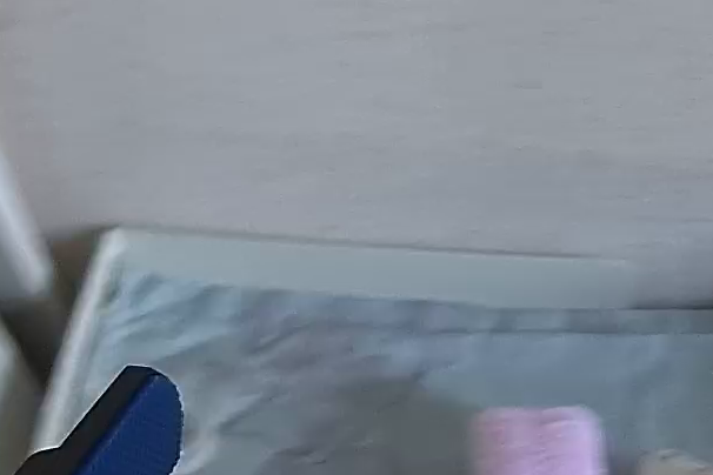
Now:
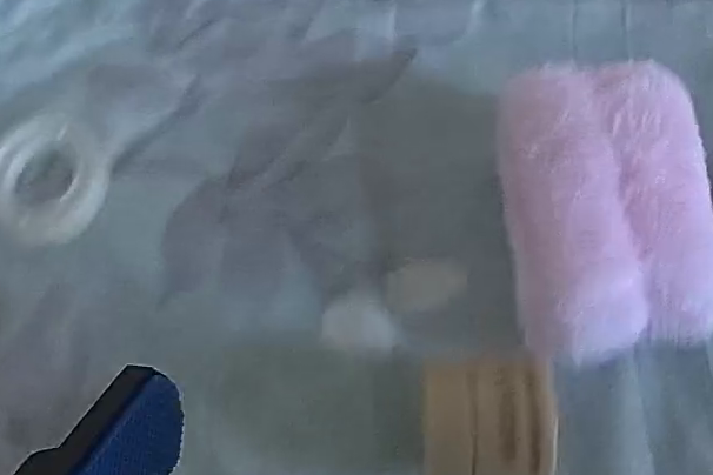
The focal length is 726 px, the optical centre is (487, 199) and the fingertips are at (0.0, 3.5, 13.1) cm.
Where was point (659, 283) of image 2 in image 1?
out of view
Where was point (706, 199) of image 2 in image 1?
out of view
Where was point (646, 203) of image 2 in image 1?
out of view
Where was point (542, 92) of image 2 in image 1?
[497, 427]
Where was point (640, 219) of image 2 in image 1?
out of view
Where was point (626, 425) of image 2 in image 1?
out of view
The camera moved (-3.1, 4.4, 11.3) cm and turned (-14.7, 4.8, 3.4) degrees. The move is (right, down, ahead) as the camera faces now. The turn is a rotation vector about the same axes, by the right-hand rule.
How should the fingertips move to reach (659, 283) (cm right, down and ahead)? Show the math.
Same point in image 1: out of view, so can't triangulate
Depth by eye ≈ 18.4 cm
Right of the camera ≈ 4.5 cm
Down from the camera ≈ 2.2 cm
Offset = (right, down, depth) - fingertips = (4.5, 2.2, 18.4) - (0.0, 3.5, 13.1) = (4.5, -1.3, 5.3) cm
Between the fingers? no
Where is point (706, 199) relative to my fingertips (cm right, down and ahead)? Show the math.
Same point in image 1: out of view, so can't triangulate
Depth by eye ≈ 19.6 cm
Right of the camera ≈ 6.1 cm
Down from the camera ≈ 0.0 cm
Offset = (right, down, depth) - fingertips = (6.1, 0.0, 19.6) - (0.0, 3.5, 13.1) = (6.1, -3.5, 6.5) cm
Between the fingers? no
